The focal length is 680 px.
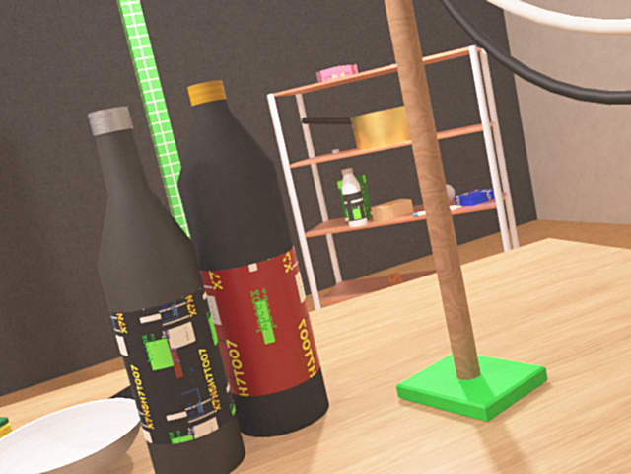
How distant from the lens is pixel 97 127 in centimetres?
51.9

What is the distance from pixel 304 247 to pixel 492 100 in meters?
0.672

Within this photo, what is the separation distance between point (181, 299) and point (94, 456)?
6.09 inches

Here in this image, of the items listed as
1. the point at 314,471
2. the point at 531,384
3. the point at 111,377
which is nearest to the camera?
the point at 314,471

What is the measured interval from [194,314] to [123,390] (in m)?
0.308

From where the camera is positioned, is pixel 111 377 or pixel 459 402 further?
pixel 111 377

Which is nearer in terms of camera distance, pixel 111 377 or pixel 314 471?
pixel 314 471

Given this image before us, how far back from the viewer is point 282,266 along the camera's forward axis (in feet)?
1.930

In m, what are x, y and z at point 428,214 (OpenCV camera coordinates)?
(0.095, -0.019, 0.568)

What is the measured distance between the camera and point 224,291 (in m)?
0.582

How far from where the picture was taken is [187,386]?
529 millimetres

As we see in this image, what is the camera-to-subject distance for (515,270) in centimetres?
95.2

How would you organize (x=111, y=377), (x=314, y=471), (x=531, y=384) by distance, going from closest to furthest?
(x=314, y=471) → (x=531, y=384) → (x=111, y=377)

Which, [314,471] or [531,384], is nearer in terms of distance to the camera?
[314,471]

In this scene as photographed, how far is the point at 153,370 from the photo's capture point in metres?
0.525

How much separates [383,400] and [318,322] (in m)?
0.299

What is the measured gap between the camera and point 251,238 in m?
0.572

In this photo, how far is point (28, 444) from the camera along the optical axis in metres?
0.648

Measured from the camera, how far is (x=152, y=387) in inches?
20.78

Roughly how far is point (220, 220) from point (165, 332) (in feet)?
0.343

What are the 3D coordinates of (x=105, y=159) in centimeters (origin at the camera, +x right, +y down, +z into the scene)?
(-16.1, -5.9, 52.3)

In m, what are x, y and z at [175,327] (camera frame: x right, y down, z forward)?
(-0.107, 0.069, 0.523)

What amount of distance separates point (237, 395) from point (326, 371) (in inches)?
5.67
